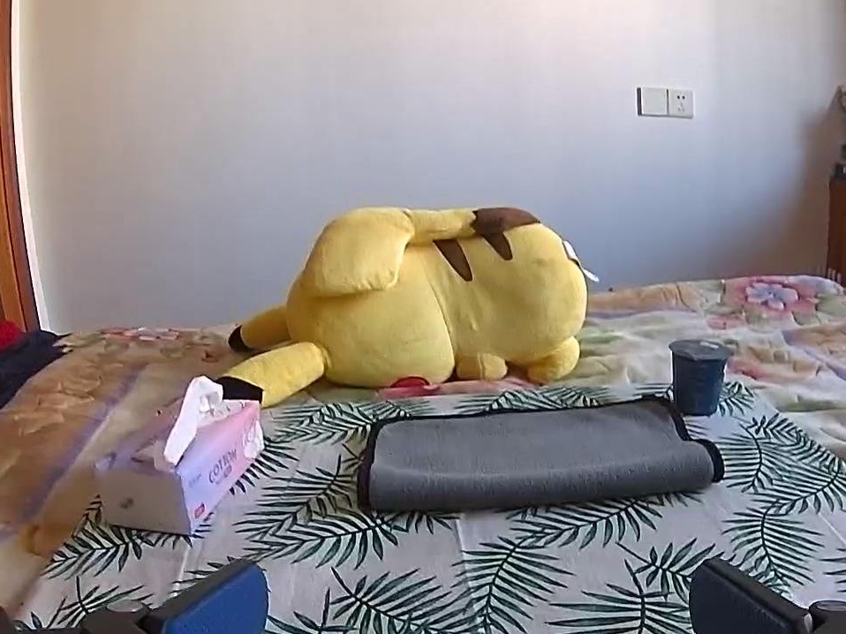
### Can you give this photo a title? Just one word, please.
Bedroom

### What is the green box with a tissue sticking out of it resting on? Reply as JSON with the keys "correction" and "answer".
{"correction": "The box is pink and white, not green", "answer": "a white cloth with a green leaf pattern"}

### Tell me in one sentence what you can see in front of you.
A large yellow plush toy lies face down on a bed with a flowery cover, behind a leaf-patterned cloth that holds a tissue box, a folded grey cloth with dark edging and a dark cup.

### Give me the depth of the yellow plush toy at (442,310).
80.7 centimeters

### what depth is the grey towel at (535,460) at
56.1 centimeters

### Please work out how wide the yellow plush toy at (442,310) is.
22.1 centimeters

